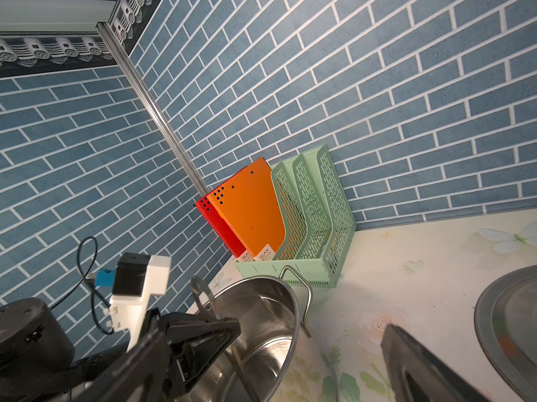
How far left or right, up or down, and forward or back must the fingertips move to reach the steel pot located at (286, 370)? Round it. Reply in plain English.
Shift 0.02 metres to the right, 0.21 metres down and 0.11 metres forward.
